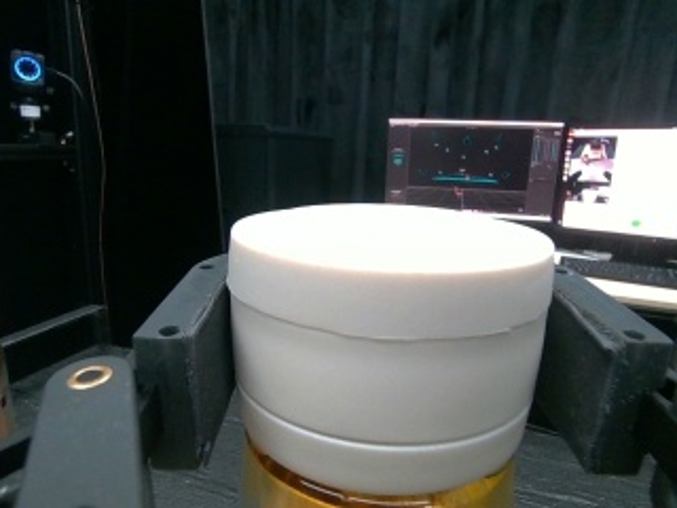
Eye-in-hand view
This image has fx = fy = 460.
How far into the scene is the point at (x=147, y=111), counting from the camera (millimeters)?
Roughly 1276 millimeters.
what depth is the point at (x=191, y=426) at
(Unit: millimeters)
Looks like 70 millimeters.
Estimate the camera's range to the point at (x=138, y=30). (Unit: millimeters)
I'd say 1229 millimeters.
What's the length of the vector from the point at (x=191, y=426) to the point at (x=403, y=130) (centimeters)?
Looks like 196.9 centimeters.
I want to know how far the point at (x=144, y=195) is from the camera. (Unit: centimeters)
Its depth is about 133.2 centimeters.
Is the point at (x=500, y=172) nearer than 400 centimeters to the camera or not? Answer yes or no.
yes
